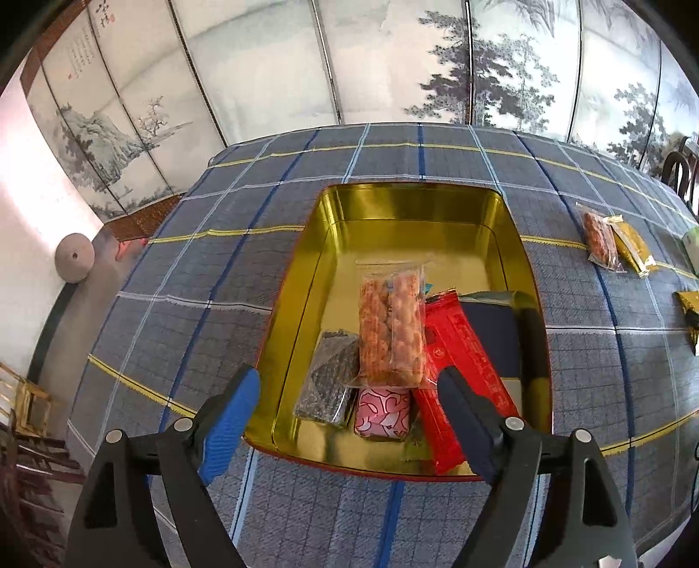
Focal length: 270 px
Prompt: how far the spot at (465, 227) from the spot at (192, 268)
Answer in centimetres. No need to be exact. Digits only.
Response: 31

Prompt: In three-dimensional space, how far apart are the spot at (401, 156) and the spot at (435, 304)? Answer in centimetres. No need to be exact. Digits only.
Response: 29

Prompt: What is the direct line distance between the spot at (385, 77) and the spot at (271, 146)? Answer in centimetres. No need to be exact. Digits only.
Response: 57

